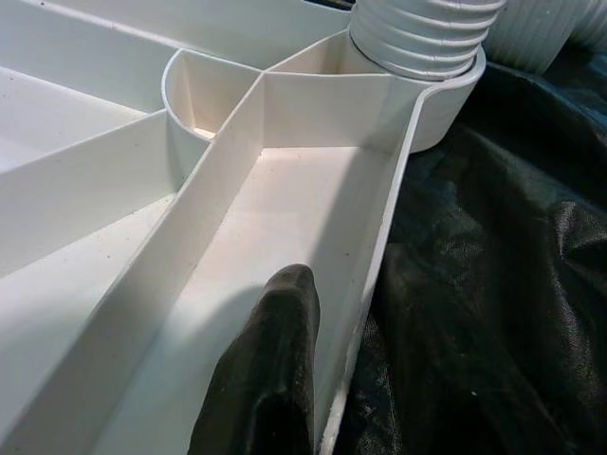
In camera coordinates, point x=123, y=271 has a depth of 99 millimetres.
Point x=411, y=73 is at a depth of 158 millimetres.
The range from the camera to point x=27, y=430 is 75 millimetres.
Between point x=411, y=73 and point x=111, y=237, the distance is 137 millimetres.
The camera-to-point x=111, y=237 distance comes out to 143 millimetres.
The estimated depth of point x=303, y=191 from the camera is 163 millimetres.
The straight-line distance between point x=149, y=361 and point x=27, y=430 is 39 millimetres.
